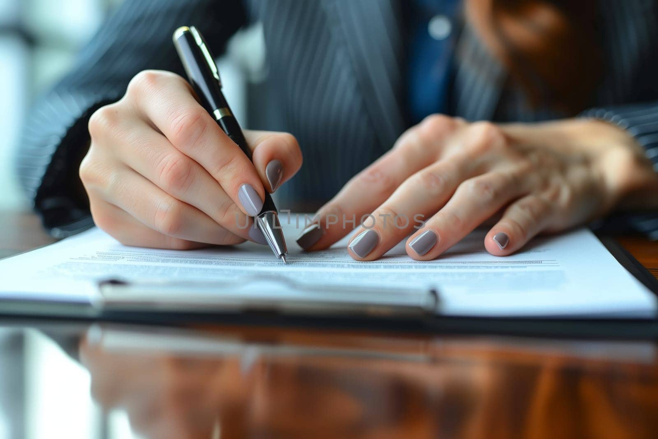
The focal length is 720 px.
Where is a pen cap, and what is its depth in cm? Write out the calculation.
Position in the image: (199, 67)
Edge pixels: (181, 26), (217, 108)
Span in the image = √((217 − 181)² + (108 − 26)²) = 90 px
True span ≈ 4.7 cm
Distance = focal length × true span ÷ span in the image = 720 × 4.7 ÷ 90 = 37.6 cm
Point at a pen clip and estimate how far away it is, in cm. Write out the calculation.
Position in the image: (201, 48)
Edge pixels: (184, 26), (221, 87)
Span in the image = √((221 − 184)² + (87 − 26)²) = 71 px
True span ≈ 3.8 cm
Distance = focal length × true span ÷ span in the image = 720 × 3.8 ÷ 71 = 38.5 cm
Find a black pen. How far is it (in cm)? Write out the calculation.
Position in the image: (224, 118)
Edge pixels: (183, 27), (283, 261)
Span in the image = √((283 − 183)² + (261 − 27)²) = 254 px
True span ≈ 13.1 cm
Distance = focal length × true span ÷ span in the image = 720 × 13.1 ÷ 254 = 37.1 cm
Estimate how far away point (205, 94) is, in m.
0.373
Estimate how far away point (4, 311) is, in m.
0.293
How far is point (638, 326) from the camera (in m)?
0.279
